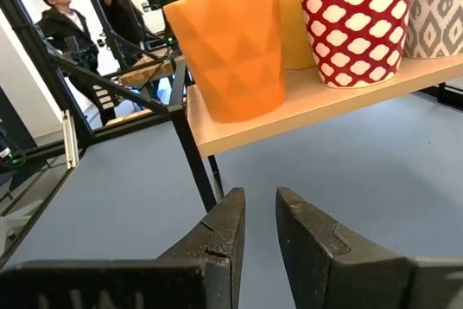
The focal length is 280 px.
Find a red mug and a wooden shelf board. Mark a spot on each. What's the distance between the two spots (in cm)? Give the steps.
Red mug: at (355, 39), depth ~ 20.8 cm
Wooden shelf board: at (311, 109), depth ~ 21.7 cm
Difference in the image plane ~ 6.0 cm
Depth difference = 21.7 - 20.8 = 0.9 cm
Total distance = sqrt(difference in the image plane**2 + depth difference**2) = sqrt(6.0**2 + 0.9**2) = 6.1 cm
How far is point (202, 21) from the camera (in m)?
0.180
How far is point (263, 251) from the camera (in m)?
0.282
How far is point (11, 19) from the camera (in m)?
0.529
